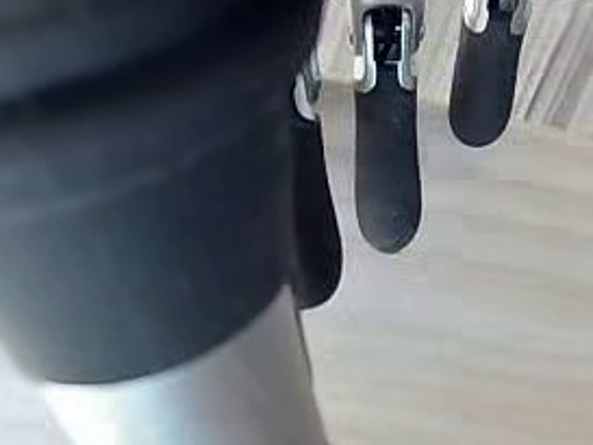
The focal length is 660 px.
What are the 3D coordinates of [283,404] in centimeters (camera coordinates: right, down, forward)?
(-0.2, 2.0, 7.3)

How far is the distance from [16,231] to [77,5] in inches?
0.73

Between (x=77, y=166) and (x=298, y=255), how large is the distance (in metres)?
0.08

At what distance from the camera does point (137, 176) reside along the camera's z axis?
5.2cm

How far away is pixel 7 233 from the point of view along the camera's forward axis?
52mm

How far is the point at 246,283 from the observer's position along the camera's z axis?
0.06 meters

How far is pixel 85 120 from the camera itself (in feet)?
0.16

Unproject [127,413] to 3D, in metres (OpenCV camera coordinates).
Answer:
(-0.016, 0.018, 0.063)

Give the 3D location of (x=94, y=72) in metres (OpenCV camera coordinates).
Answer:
(-0.015, -0.011, 0.048)

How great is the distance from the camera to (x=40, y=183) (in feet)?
0.17

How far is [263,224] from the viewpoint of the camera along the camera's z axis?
0.06 m

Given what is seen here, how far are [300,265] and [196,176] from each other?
0.08 metres

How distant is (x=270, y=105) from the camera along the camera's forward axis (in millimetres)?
59

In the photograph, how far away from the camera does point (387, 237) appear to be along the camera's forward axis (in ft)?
0.48

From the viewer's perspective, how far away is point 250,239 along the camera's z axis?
0.205ft
